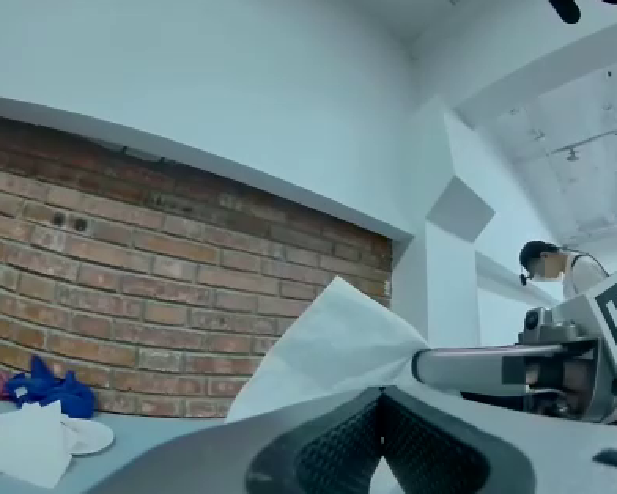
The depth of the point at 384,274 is 37.6 inches.
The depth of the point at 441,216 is 35.3 inches.
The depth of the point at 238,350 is 25.4 inches.
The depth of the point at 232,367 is 24.5 inches.
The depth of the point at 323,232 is 34.6 inches.
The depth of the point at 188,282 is 25.3 inches.
